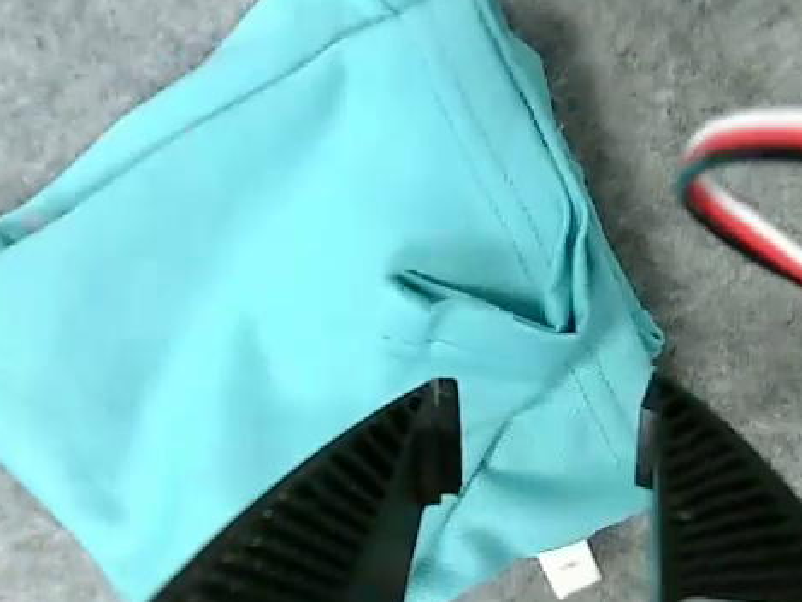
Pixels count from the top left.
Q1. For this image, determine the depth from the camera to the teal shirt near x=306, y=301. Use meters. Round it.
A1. 0.21 meters

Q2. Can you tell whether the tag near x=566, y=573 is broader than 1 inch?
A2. nope

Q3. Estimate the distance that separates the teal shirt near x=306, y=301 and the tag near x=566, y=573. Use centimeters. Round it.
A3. 11 centimeters

